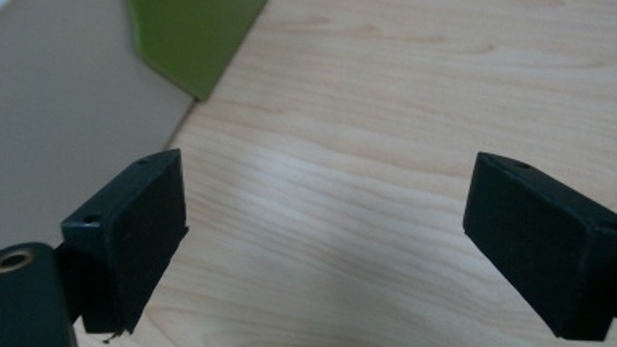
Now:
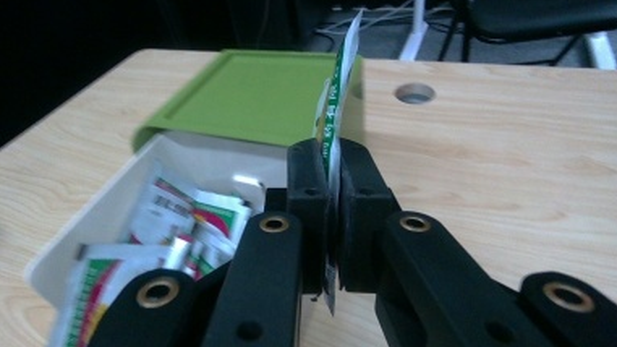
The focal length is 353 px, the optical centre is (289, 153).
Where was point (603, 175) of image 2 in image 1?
[547, 7]
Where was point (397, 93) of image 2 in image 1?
out of view
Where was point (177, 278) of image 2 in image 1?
on the gripper
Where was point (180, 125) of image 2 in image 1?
out of view
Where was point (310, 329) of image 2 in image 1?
hidden
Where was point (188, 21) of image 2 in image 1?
out of view
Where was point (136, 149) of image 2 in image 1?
out of view
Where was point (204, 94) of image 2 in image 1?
out of view
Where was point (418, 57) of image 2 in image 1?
out of view
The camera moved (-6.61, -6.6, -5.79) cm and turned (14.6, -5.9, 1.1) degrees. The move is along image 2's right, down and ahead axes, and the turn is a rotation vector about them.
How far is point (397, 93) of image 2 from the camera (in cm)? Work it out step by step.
Same point in image 1: out of view, so can't triangulate
Depth ≈ 46.6 cm
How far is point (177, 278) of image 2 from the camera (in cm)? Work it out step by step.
Same point in image 1: it moves with the camera, so can't triangulate
Depth ≈ 6.0 cm
